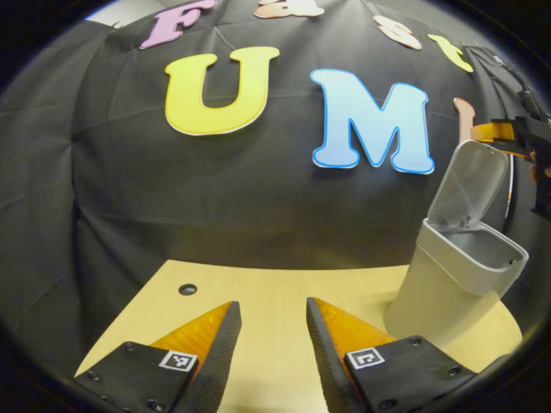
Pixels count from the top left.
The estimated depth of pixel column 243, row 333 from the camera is 37.8 cm.
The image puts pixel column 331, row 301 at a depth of 48.6 cm.
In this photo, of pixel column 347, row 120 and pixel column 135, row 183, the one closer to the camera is pixel column 347, row 120.
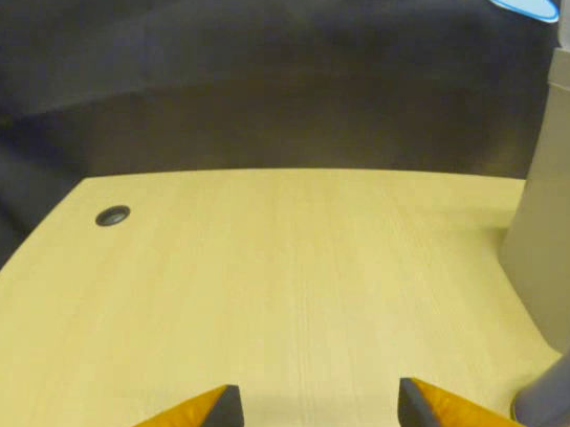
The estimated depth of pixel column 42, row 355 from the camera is 24.3 cm.
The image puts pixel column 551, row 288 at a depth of 24.9 cm.
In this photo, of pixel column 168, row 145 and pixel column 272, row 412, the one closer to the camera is pixel column 272, row 412.
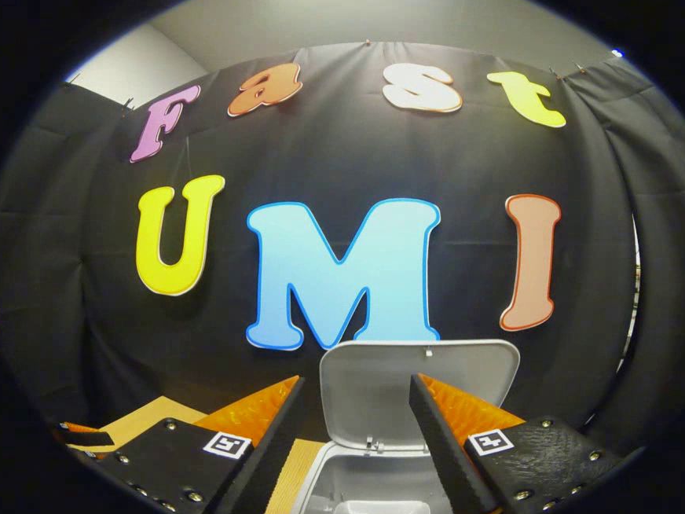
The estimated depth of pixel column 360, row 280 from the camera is 38.9 cm.
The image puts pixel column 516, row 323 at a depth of 36.5 cm.
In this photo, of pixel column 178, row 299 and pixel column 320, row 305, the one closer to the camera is pixel column 320, row 305.
